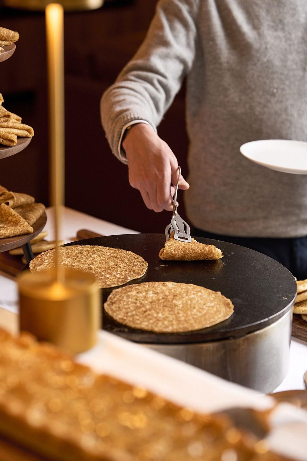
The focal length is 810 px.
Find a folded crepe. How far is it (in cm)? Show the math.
Position in the image: (188, 251)
Edge pixels: (160, 250), (221, 252)
Apparent size = √((221 - 160)² + (252 - 250)²) = 61 px
Real size ≈ 9.9 cm
Distance from the camera = focal length · real size / apparent size = 810 · 9.9 / 61 = 131.5 cm
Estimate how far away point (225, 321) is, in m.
1.105
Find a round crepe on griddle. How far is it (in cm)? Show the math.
Position in the image: (168, 306)
Edge pixels: (104, 304), (232, 308)
Apparent size = √((232 - 104)² + (308 - 304)²) = 128 px
Real size ≈ 17.9 cm
Distance from the camera = focal length · real size / apparent size = 810 · 17.9 / 128 = 113.3 cm
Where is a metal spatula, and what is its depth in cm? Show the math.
Position in the image: (178, 221)
Edge pixels: (178, 167), (181, 241)
Apparent size = √((181 - 178)² + (241 - 167)²) = 74 px
Real size ≈ 12.3 cm
Distance from the camera = focal length · real size / apparent size = 810 · 12.3 / 74 = 134.6 cm
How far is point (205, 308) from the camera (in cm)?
113.3
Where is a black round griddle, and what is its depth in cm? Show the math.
Position in the image: (224, 276)
Edge pixels: (26, 267), (294, 296)
Apparent size = √((294 - 26)² + (296 - 267)²) = 270 px
Real size ≈ 40.9 cm
Distance from the camera = focal length · real size / apparent size = 810 · 40.9 / 270 = 122.7 cm
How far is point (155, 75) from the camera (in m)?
1.778
